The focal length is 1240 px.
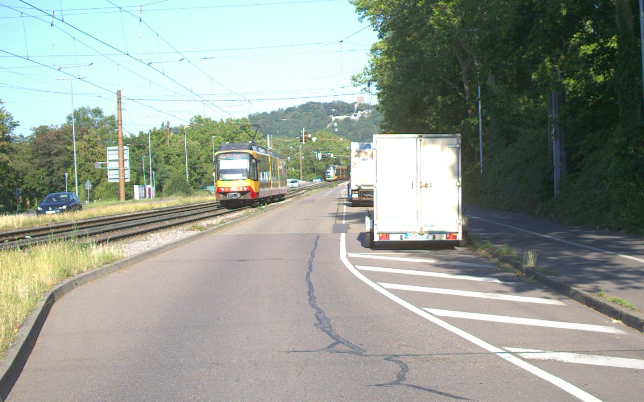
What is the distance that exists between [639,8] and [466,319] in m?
19.6

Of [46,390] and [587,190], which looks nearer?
[46,390]

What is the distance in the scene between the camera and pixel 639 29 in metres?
31.4

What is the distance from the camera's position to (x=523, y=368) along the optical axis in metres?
10.0

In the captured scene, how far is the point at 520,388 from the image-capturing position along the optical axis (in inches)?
357

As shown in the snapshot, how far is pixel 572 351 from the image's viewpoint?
436 inches

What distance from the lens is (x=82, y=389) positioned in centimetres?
920

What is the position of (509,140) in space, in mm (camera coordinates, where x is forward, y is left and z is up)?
(55883, -8427, 2687)

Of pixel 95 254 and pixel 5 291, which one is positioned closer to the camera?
pixel 5 291

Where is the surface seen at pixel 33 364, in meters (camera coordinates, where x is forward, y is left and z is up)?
(10.46, 2.42, -1.37)

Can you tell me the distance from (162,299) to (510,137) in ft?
135

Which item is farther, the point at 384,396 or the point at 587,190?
the point at 587,190

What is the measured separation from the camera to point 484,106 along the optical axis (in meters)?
66.5

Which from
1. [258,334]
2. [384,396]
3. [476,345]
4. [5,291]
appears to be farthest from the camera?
[5,291]

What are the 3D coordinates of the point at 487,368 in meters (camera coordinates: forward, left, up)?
(10.06, -1.34, -1.35)

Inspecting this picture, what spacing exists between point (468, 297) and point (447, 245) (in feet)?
39.0

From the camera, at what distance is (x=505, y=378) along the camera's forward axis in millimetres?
9535

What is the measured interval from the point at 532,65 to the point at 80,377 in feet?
100

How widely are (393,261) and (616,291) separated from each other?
8134 mm

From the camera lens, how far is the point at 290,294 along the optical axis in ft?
55.7

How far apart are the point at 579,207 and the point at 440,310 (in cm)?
2202

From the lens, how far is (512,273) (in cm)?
2045

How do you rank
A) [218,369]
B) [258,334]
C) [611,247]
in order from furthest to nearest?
[611,247]
[258,334]
[218,369]
